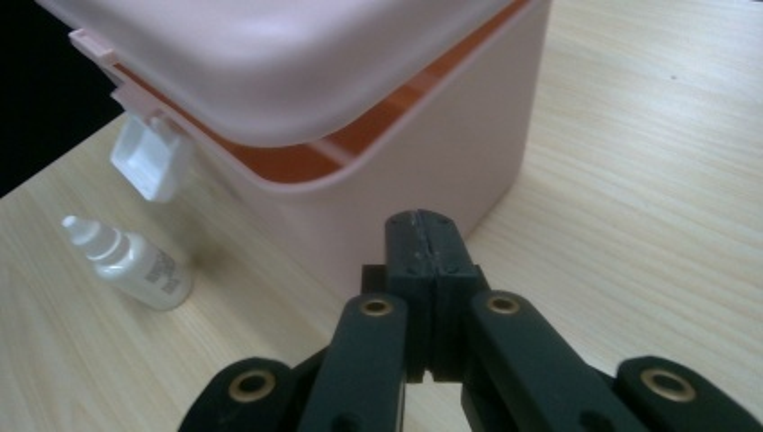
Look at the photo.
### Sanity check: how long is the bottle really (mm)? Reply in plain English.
The span of the bottle along its longest direction is 81 millimetres.

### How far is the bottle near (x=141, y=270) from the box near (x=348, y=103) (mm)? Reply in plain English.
Going straight from the bottle near (x=141, y=270) to the box near (x=348, y=103) covers 185 millimetres.

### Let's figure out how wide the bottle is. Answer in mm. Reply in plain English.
The estimated width of the bottle is 29 millimetres.

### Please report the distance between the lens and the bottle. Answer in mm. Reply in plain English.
From the look of it, the bottle is 218 millimetres from the camera.

